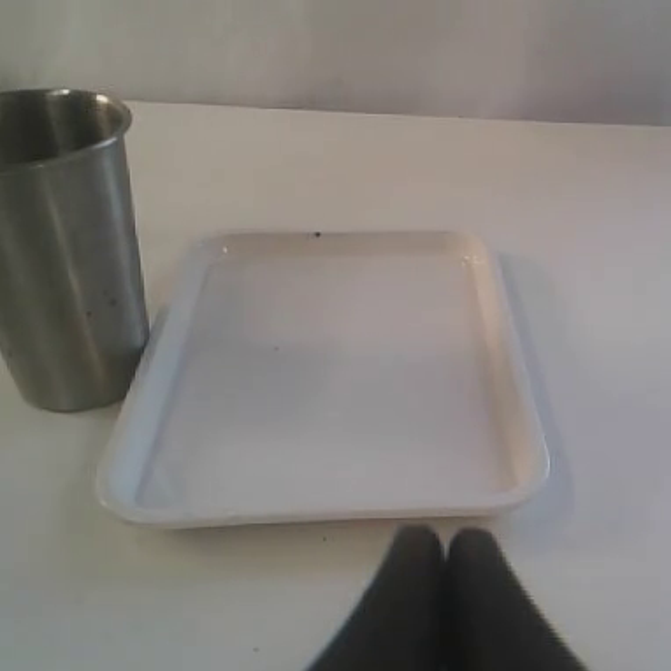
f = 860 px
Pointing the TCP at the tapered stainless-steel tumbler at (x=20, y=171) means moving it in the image up.
